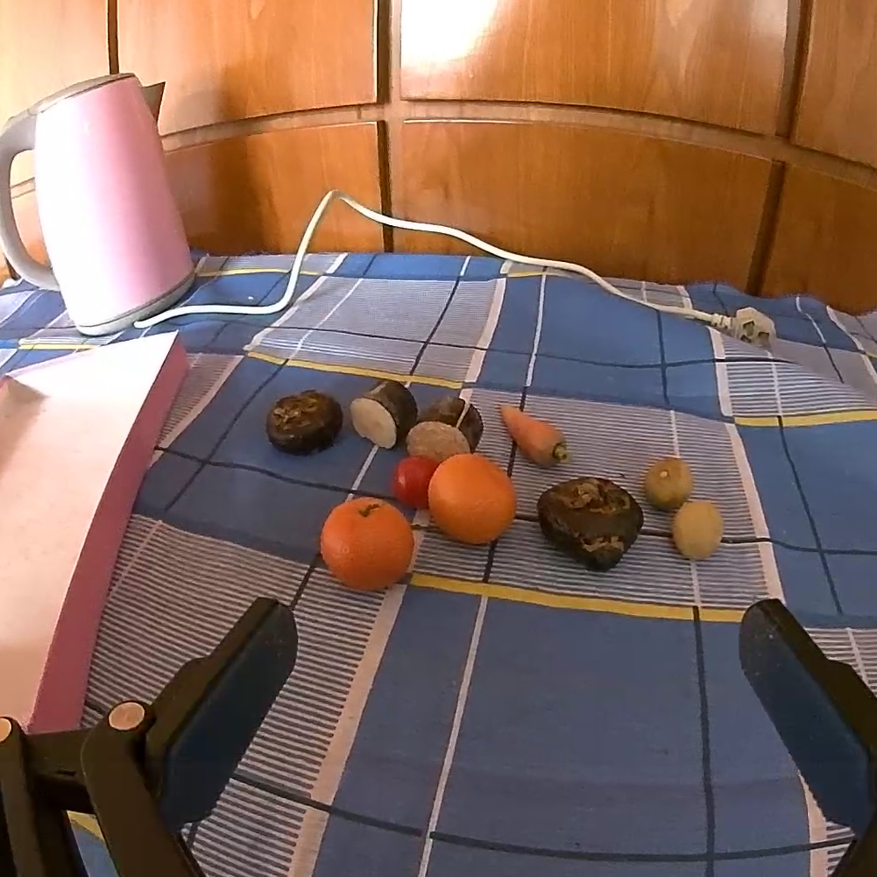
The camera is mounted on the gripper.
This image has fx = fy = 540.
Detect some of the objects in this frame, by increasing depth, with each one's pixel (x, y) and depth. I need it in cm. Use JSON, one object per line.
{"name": "orange fruit", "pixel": [366, 543], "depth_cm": 20.4}
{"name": "orange fruit", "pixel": [472, 500], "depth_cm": 22.9}
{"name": "dark brown mushroom", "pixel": [594, 521], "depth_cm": 22.9}
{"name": "small yellow-green fruit", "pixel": [697, 526], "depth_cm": 23.7}
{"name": "red cherry tomato", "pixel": [413, 475], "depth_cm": 25.4}
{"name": "small yellow-green fruit", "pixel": [668, 484], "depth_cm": 25.9}
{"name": "cut brown root vegetable", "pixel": [450, 427], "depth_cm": 26.2}
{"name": "dark brown mushroom", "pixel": [309, 421], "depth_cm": 27.6}
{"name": "cut brown root vegetable", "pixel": [384, 415], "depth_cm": 28.2}
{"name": "cut brown root vegetable", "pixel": [540, 441], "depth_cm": 28.5}
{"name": "white power cord", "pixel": [751, 325], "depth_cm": 39.5}

